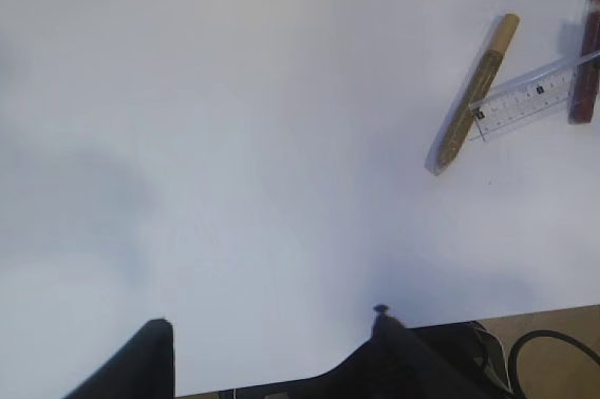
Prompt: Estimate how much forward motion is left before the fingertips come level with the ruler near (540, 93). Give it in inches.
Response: 11.8 inches

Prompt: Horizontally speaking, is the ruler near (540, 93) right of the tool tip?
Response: yes

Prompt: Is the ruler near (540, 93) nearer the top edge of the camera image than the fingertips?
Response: yes

